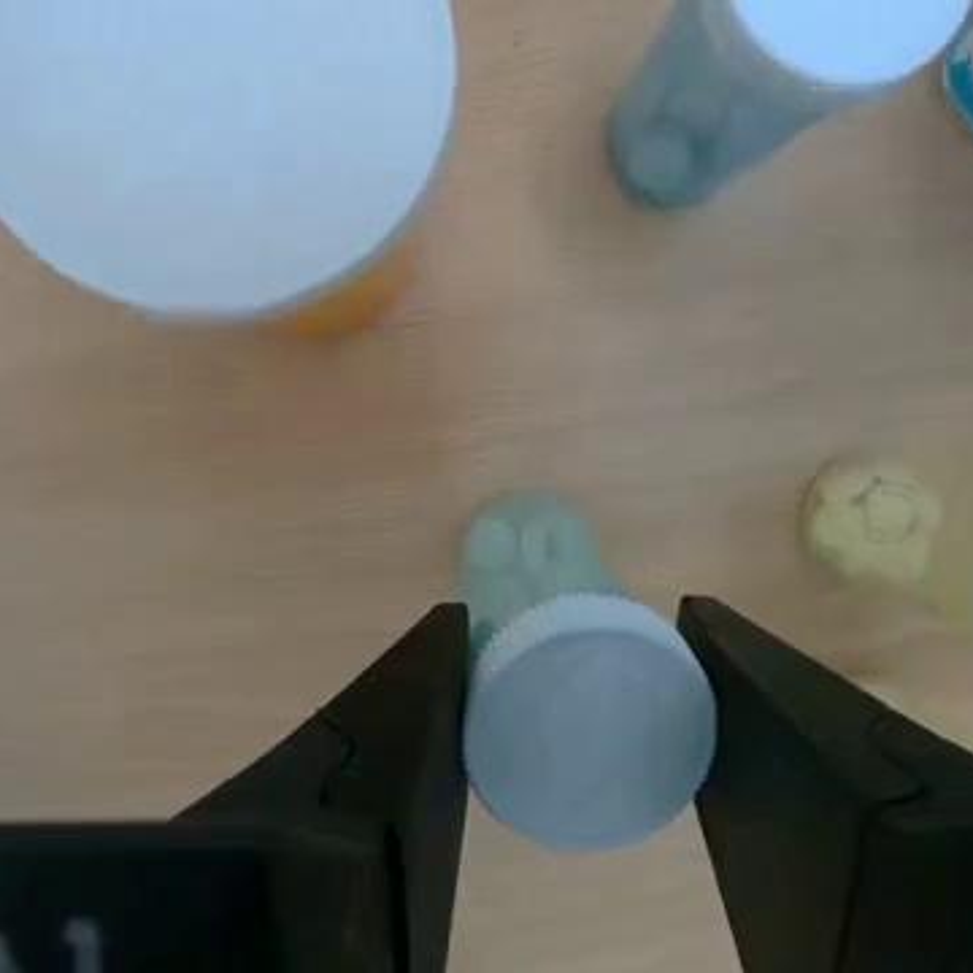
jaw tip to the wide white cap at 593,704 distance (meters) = 0.028
